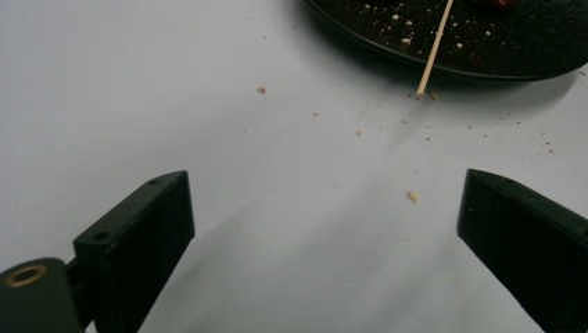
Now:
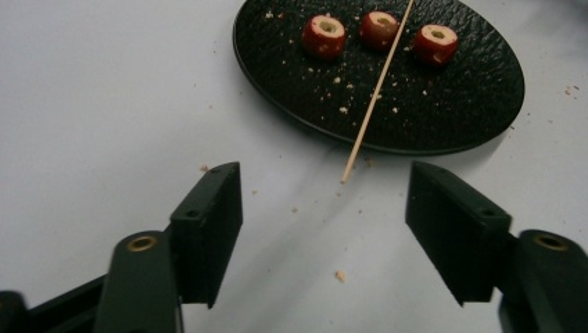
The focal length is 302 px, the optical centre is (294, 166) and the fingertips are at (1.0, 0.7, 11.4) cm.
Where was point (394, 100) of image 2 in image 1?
[457, 38]
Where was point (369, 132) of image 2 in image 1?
[437, 59]
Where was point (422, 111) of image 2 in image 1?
[488, 48]
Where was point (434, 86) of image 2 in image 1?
[497, 28]
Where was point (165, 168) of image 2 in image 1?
[221, 89]
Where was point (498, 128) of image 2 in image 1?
[577, 61]
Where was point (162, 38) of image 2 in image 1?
out of view
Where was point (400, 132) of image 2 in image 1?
[469, 62]
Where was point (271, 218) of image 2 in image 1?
[334, 138]
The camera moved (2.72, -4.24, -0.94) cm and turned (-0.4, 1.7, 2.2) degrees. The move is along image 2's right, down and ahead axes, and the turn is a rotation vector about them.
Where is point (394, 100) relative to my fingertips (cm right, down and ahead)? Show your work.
Match in image 1: (457, 38)
Lens distortion: small
Without the rotation = (457, 38) rotated by (0.4, -1.7, -2.2) degrees = (441, 32)
Shift in y = 32 − 100 = -68 px
Pixels from centre = 32 − 166 = -134 px
Depth = (focal length × move down − pixels from centre × move ahead) / shift = (302 × (-4.24) − (-134) × (-0.94)) / (-68) = (-1280.48 − 125.96) / (-68) = -1406.44 / (-68) = 20.7 cm
Right of the camera = (x − centre x) × depth / focal length = (394 − 294) × 20.7 / 302 = 6.9 cm
Down from the camera = (y − centre y) × depth / focal length = (100 − 166) × 20.7 / 302 = -4.5 cm
From the fingertips = (right, down, depth) − fingertips = (6.9, -4.5, 20.7) − (1.0, 0.7, 11.4) = (5.9, -5.2, 9.3) cm
Between the fingers? no
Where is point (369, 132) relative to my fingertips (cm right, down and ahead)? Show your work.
Match in image 1: (437, 59)
Lens distortion: small
Without the rotation = (437, 59) rotated by (0.4, -1.7, -2.2) degrees = (422, 53)
Shift in y = 53 − 132 = -79 px
Pixels from centre = 53 − 166 = -113 px
Depth = (focal length × move down − pixels from centre × move ahead) / shift = (302 × (-4.24) − (-113) × (-0.94)) / (-79) = (-1280.48 − 106.22) / (-79) = -1386.7 / (-79) = 17.6 cm
Right of the camera = (x − centre x) × depth / focal length = (369 − 294) × 17.6 / 302 = 4.4 cm
Down from the camera = (y − centre y) × depth / focal length = (132 − 166) × 17.6 / 302 = -2.0 cm
From the fingertips = (right, down, depth) − fingertips = (4.4, -2.0, 17.6) − (1.0, 0.7, 11.4) = (3.4, -2.7, 6.2) cm
Between the fingers? no
